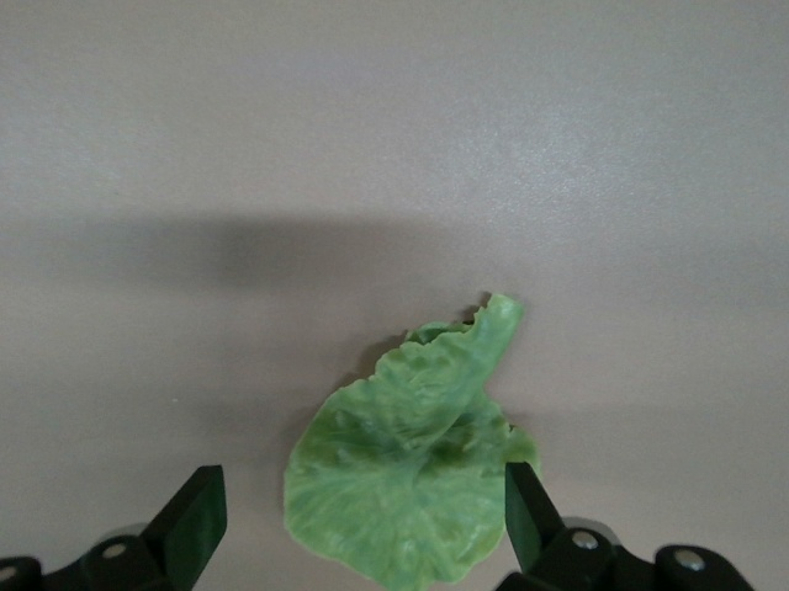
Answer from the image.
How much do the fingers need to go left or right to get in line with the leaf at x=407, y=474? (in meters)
Right 0.016 m

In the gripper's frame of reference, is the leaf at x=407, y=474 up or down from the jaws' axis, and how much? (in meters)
Down 0.024 m

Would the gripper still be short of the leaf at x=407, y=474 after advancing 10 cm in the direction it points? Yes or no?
No

